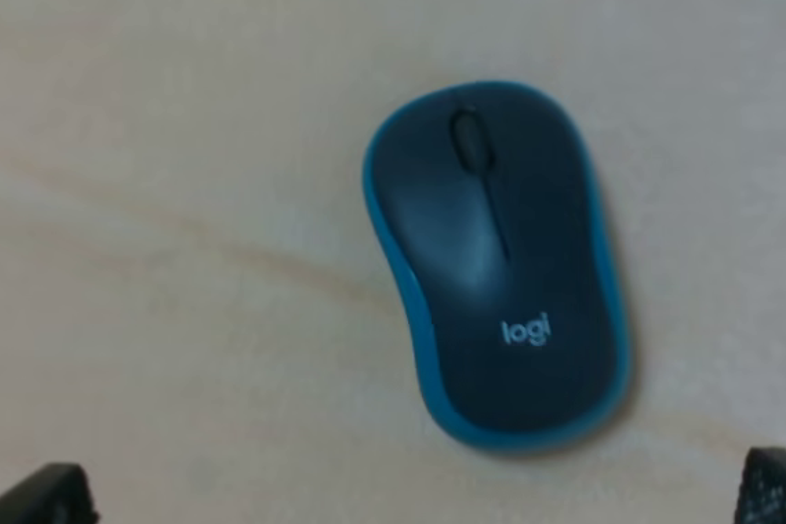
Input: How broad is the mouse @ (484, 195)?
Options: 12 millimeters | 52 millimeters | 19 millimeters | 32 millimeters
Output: 52 millimeters
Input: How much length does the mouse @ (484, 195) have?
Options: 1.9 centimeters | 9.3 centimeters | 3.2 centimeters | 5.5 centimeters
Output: 9.3 centimeters
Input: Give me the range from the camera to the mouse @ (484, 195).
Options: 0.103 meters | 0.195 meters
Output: 0.195 meters
